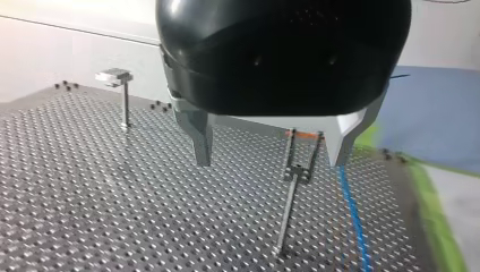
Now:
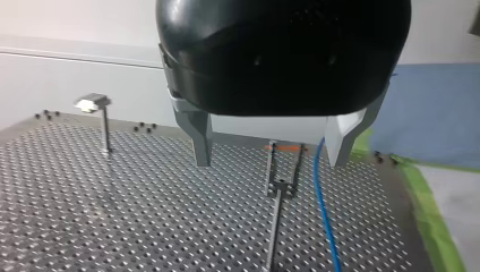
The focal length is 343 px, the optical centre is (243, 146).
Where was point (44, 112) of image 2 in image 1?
[63, 83]
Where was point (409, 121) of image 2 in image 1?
[419, 123]
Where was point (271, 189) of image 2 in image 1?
[288, 173]
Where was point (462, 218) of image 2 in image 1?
[464, 219]
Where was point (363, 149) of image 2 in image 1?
[371, 145]
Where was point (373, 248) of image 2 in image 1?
[378, 239]
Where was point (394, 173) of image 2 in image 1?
[401, 171]
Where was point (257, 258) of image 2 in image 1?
[269, 239]
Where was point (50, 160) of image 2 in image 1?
[71, 129]
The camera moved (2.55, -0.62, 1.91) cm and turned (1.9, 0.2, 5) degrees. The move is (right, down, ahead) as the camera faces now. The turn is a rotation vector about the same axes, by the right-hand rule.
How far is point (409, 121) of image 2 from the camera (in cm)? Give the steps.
Same point in image 1: (419, 123)
Lens distortion: small
Corrected for the turn = (419, 123) rotated by (-1.9, -0.2, -5) degrees = (415, 119)
Parallax in x = 415 − 409 = 6 px, too small to triangulate
Depth ≈ 89.4 cm
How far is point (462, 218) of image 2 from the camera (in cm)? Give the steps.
Same point in image 1: (464, 219)
Lens distortion: small
Corrected for the turn = (464, 219) rotated by (-1.9, -0.2, -5) degrees = (470, 211)
Parallax in x = 470 − 462 = 8 px, too small to triangulate
Depth ≈ 54.0 cm
